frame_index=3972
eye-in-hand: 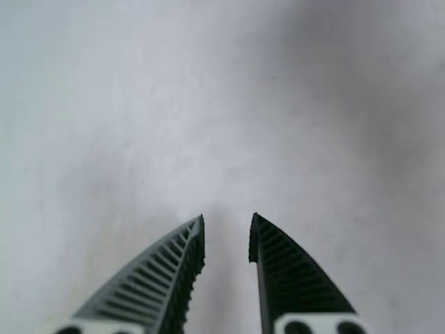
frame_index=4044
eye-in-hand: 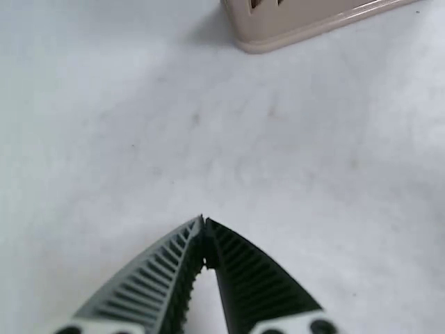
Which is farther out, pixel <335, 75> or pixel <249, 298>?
pixel <335, 75>
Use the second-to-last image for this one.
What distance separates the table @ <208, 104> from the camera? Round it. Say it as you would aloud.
sixteen centimetres
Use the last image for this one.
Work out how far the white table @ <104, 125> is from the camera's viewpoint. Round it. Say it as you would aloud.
eighteen centimetres
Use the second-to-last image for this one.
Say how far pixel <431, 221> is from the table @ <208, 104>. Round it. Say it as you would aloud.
eleven centimetres
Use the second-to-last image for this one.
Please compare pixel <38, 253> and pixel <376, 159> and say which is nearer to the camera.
pixel <376, 159>
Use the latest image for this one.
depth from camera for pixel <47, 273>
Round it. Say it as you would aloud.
fifteen centimetres
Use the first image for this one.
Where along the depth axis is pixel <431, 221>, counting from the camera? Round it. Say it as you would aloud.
thirteen centimetres
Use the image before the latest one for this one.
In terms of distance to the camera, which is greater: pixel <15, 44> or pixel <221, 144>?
pixel <15, 44>
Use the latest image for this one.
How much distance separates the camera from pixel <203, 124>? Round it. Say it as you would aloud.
seventeen centimetres
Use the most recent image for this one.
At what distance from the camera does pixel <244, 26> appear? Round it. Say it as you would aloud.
seventeen centimetres
